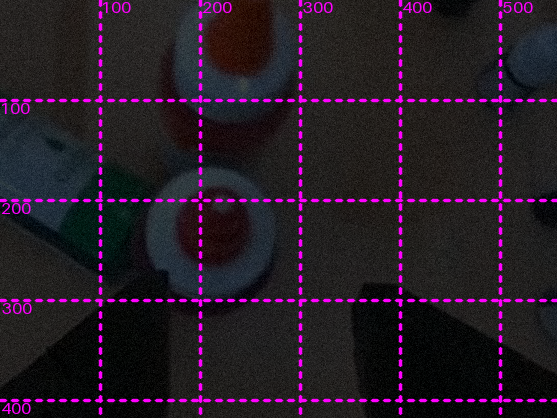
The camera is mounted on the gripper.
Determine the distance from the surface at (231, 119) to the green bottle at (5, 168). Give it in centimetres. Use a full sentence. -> Taking depth into account, the surface at (231, 119) and the green bottle at (5, 168) are 8.1 centimetres apart.
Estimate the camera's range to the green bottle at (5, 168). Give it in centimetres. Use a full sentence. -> The green bottle at (5, 168) lies at roughly 19.0 centimetres from the camera.
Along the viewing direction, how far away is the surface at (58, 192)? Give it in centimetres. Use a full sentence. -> The surface at (58, 192) appears at a camera distance of 19.1 centimetres.
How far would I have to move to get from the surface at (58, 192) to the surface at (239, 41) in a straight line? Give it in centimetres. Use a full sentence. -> A string stretched from the surface at (58, 192) to the surface at (239, 41) would measure 8.5 centimetres.
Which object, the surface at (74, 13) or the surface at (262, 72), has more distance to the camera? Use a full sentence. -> When the surface at (74, 13) and the surface at (262, 72) are compared by camera distance, the farther is the surface at (74, 13).
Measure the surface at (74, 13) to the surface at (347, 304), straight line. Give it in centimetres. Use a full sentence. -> The distance separating the surface at (74, 13) and the surface at (347, 304) is roughly 14.5 centimetres.
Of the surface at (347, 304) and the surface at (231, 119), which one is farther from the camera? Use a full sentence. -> In this photo, of the surface at (231, 119) and the surface at (347, 304), the more distant one is the surface at (347, 304).
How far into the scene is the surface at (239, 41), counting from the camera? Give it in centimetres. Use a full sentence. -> Along the camera's viewing axis, the surface at (239, 41) is 13.6 centimetres out.
